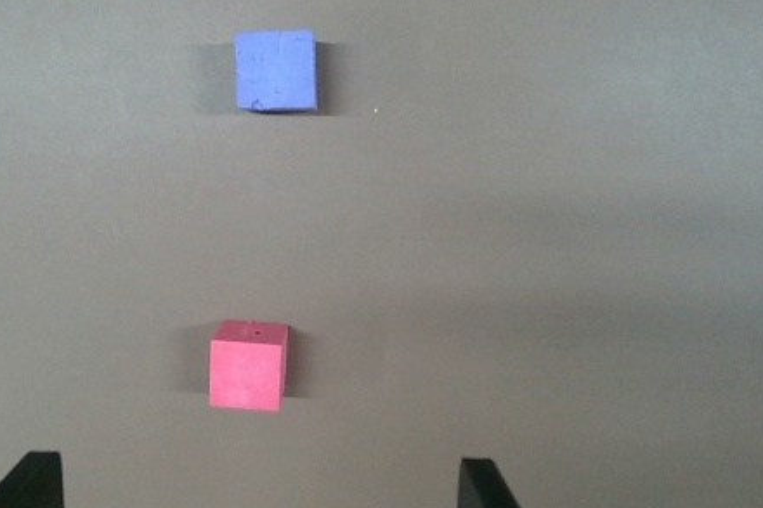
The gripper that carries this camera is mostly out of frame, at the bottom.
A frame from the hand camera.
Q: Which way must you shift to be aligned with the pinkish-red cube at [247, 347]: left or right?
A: left
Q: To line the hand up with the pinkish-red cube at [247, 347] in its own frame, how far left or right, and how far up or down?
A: left by 3.8 cm and down by 6.1 cm
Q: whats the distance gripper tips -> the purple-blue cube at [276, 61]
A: 41.1 cm
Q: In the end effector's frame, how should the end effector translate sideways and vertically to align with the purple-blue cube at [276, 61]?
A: left by 1.1 cm and up by 17.0 cm
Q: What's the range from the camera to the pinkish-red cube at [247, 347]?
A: 56.1 cm
